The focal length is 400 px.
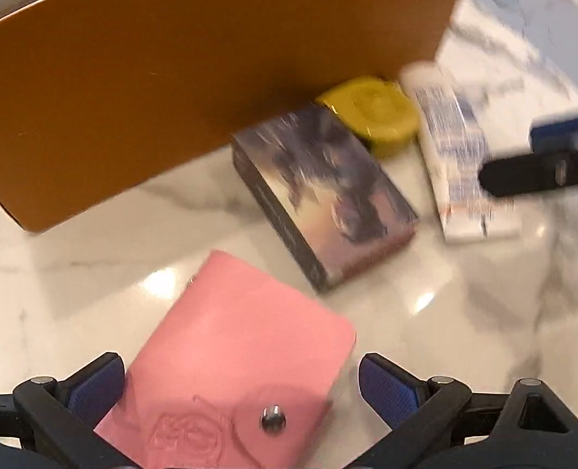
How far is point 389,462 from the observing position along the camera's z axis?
65mm

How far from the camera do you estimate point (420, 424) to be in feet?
0.254

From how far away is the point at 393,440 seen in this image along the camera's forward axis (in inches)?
2.81

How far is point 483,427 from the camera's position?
0.088 meters

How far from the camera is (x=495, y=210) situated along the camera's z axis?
210mm

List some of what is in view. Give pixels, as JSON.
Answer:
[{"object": "pink wallet", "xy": [239, 360]}, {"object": "patterned book-like box", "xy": [325, 193]}, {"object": "yellow round case", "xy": [374, 115]}, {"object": "orange box", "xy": [190, 79]}, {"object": "white Vaseline tube", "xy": [456, 155]}]

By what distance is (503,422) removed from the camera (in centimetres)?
7.1

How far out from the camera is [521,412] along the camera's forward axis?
0.245 ft

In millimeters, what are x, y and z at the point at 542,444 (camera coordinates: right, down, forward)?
(52, 40, 60)

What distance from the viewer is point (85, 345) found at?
16.5cm
